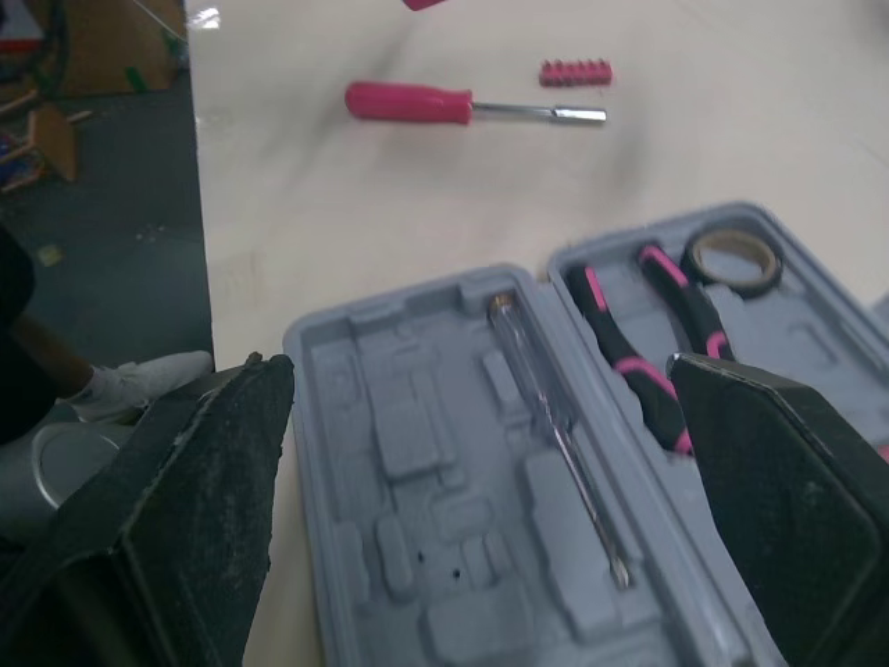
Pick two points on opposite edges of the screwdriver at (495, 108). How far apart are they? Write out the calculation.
Actual size ≈ 16.8 cm
Edges: (345, 98), (604, 116)
Size in pixels = sqrt((604 - 345)^2 + (116 - 98)^2) = 260 px
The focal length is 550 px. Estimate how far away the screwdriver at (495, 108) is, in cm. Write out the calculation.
Distance from the camera = focal length * actual size / size in pixels = 550 * 16.8 / 260 = 35.5 cm
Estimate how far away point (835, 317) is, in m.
0.231
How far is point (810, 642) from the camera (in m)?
0.064
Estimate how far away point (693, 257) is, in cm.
25.9
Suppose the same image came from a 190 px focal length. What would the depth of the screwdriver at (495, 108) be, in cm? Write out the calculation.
Distance from the camera = focal length * actual size / size in pixels = 190 * 16.8 / 260 = 12.3 cm
